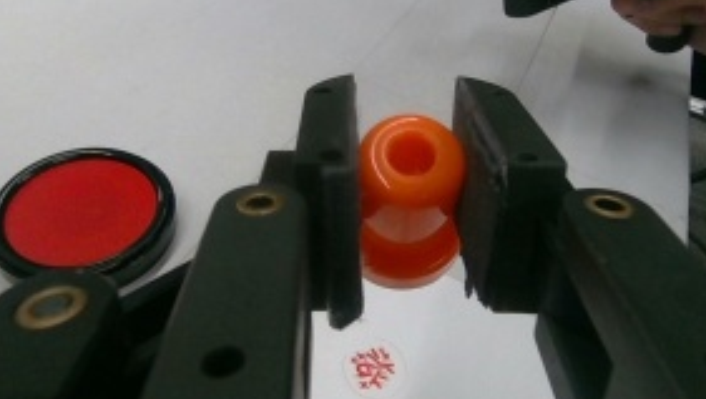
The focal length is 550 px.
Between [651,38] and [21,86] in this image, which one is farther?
[651,38]

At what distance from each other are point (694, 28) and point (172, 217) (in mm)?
300

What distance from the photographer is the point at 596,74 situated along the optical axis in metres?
0.361

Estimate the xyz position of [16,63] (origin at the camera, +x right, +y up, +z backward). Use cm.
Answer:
(-17.7, 7.2, -28.7)

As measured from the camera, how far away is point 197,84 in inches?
11.69

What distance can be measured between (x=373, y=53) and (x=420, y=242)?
0.258 metres

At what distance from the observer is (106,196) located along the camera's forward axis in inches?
8.80

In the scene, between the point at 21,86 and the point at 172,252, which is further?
the point at 21,86

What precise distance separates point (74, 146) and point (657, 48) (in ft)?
1.081

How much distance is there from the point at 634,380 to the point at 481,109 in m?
0.050

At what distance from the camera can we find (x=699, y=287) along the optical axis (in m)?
0.059

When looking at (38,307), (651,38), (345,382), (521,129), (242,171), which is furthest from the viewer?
(651,38)

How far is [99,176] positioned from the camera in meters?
0.229

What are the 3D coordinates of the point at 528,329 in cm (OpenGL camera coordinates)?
(7.2, -5.3, -22.3)

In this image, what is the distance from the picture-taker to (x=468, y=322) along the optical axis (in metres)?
0.222

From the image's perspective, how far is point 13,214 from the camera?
0.211 metres

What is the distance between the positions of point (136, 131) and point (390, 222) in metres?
0.206

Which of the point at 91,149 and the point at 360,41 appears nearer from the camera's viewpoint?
the point at 91,149

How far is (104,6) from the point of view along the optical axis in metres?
0.333

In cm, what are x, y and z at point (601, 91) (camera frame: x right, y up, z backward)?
(16.3, 7.1, -34.8)

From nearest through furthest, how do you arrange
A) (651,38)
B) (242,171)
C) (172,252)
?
(172,252) → (242,171) → (651,38)

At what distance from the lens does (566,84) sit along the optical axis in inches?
13.72
